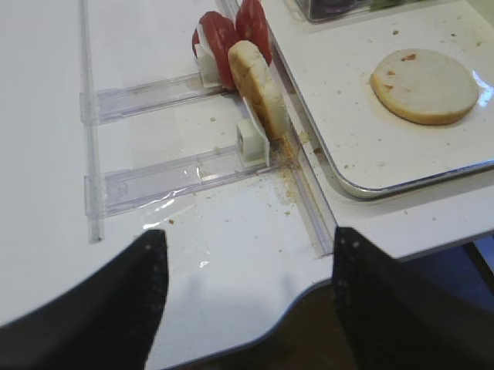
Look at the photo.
lateral correction for the tray at (381, 154) (centimeters; count right as positive): 11.6
fingertip advance needed to reach the tray at (381, 154) (centimeters): 20.5
